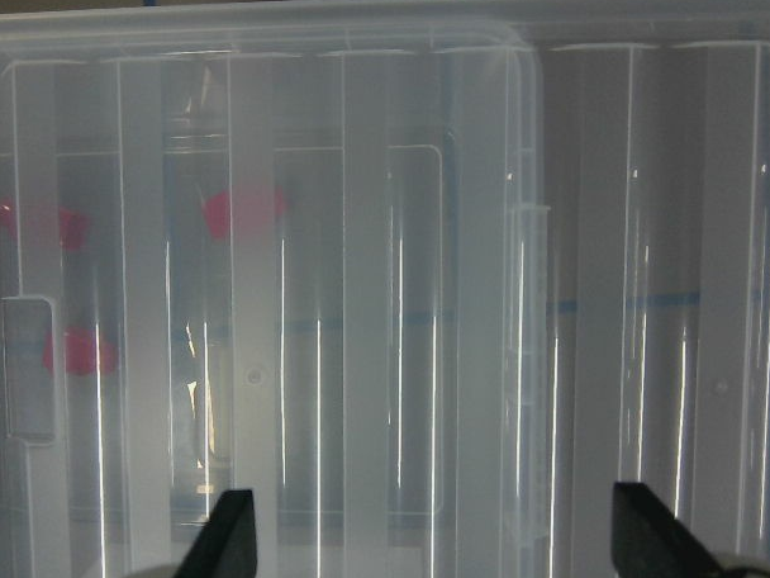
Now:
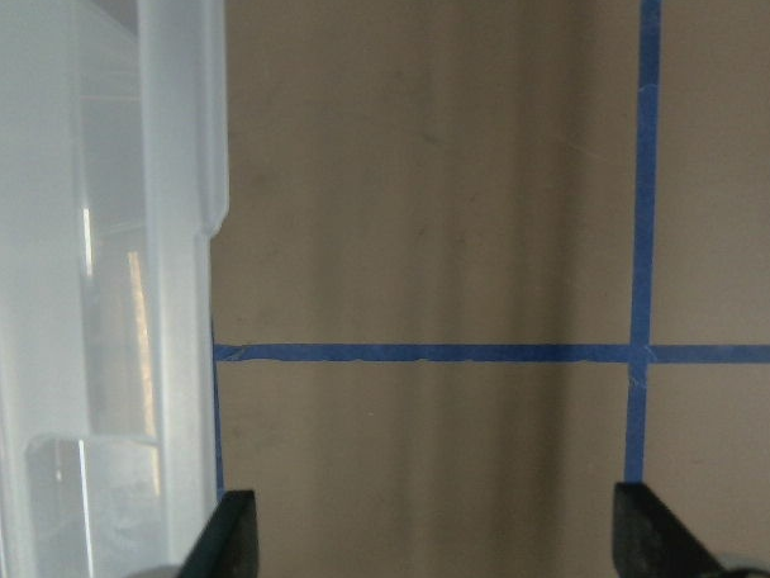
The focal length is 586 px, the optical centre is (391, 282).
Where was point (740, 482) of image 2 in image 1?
out of view
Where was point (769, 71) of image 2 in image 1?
out of view
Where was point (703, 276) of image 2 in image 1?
out of view
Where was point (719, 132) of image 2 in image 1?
out of view
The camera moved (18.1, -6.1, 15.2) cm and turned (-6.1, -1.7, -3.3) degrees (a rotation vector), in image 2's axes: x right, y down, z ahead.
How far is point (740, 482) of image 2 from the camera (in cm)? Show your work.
In image 1: out of view, so can't triangulate
Depth ≈ 31.9 cm
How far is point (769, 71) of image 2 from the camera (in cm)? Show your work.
In image 1: out of view, so can't triangulate
Depth ≈ 28.5 cm
